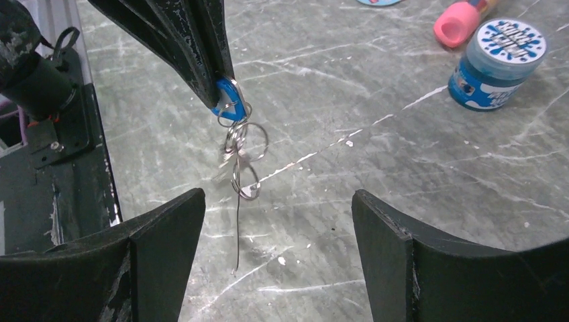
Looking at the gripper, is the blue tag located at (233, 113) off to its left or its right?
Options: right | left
left
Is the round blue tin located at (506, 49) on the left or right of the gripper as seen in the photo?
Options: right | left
right
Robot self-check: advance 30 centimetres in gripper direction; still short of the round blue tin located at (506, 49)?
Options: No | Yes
No
